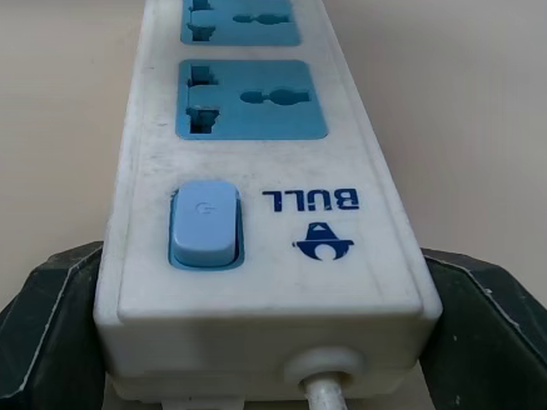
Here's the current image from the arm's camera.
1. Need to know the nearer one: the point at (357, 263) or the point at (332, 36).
the point at (357, 263)
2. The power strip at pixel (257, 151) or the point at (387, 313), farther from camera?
the power strip at pixel (257, 151)
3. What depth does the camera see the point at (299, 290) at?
7.6 cm
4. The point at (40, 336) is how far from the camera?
6.0 cm
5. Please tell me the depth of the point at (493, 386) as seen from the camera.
7.0 cm
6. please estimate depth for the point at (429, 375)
8.4 cm
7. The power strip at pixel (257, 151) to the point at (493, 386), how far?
5.6 cm
